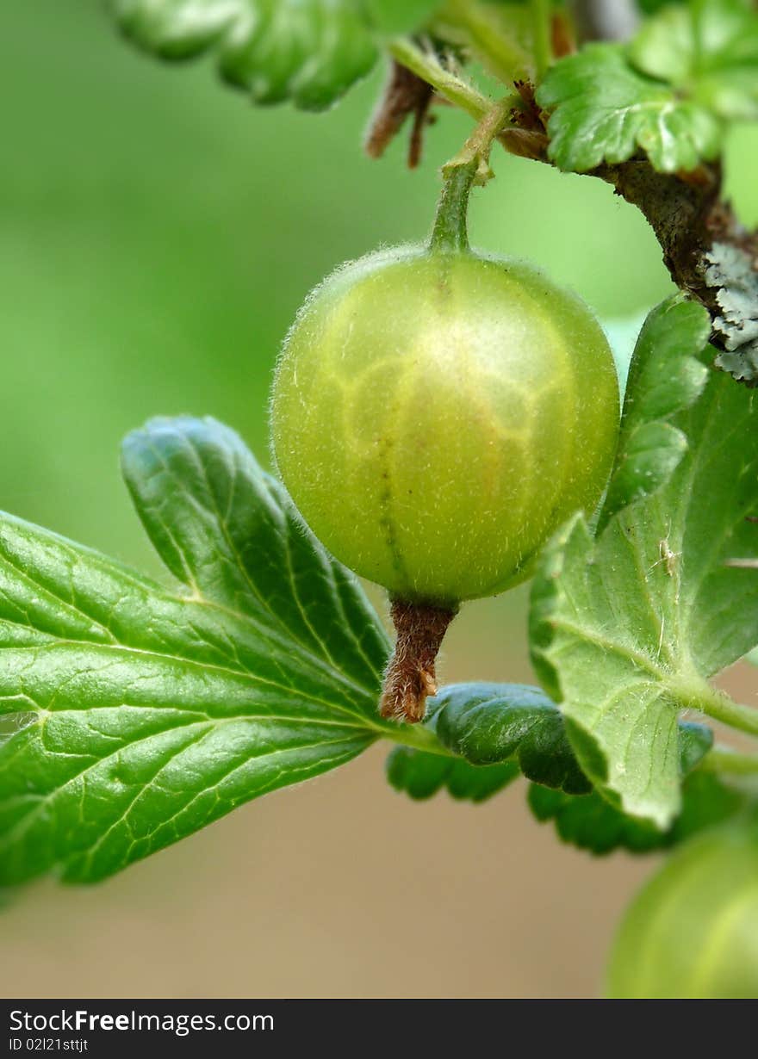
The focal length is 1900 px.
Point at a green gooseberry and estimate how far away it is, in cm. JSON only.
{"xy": [444, 418], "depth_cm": 7.9}
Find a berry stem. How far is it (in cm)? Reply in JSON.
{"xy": [465, 179], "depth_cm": 8.3}
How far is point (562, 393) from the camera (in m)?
0.080
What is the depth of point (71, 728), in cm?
8.7
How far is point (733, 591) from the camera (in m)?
0.093
